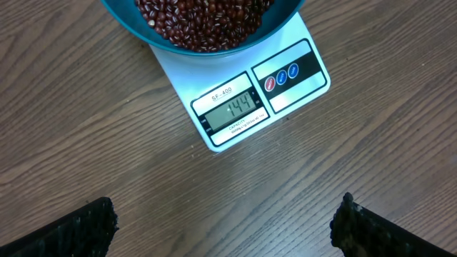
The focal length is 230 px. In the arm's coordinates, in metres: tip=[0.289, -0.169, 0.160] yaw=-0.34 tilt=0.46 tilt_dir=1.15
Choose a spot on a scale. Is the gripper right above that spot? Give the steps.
Scale: at (240, 89)
Going straight down, the gripper lands at: (222, 160)
Offset right in the picture ≈ 0.018 m
Offset up in the picture ≈ 0.076 m
Picture right, in the arm's axes = (cos(yaw), sin(yaw)) = (cos(-0.34), sin(-0.34)) = (0.943, -0.333)
Picture up, in the arm's axes = (-sin(yaw), cos(yaw)) = (0.333, 0.943)
Move = offset right · picture right + offset up · picture up = 0.018 · (0.943, -0.333) + 0.076 · (0.333, 0.943) = (0.042, 0.066) m
Target = tip + move = (0.289, -0.169) + (0.042, 0.066) = (0.331, -0.103) m
Distance to move = √(0.042² + 0.066²) = 0.078 m
Lined up (within 0.02 m)? 0.078 ≥ 0.02, so no
